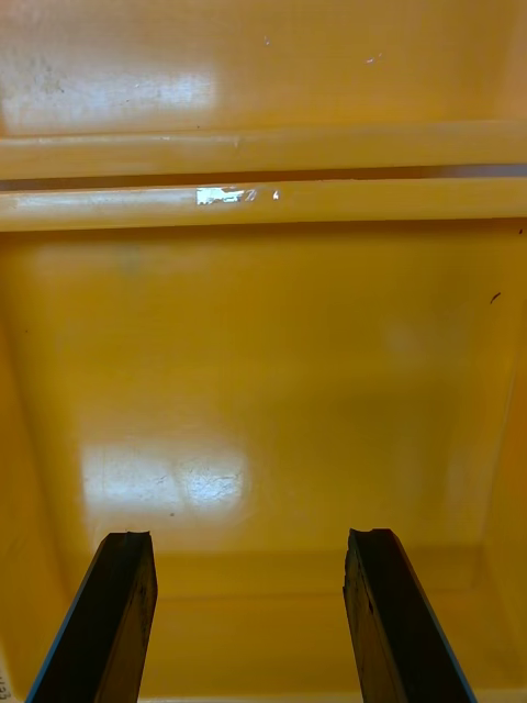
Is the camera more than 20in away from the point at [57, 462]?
Nope
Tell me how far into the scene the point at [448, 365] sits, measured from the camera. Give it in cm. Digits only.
25.5
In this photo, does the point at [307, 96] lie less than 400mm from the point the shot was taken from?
Yep
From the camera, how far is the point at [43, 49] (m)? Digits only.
0.202
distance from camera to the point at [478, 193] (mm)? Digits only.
163
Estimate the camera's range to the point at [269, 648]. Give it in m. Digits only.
0.286
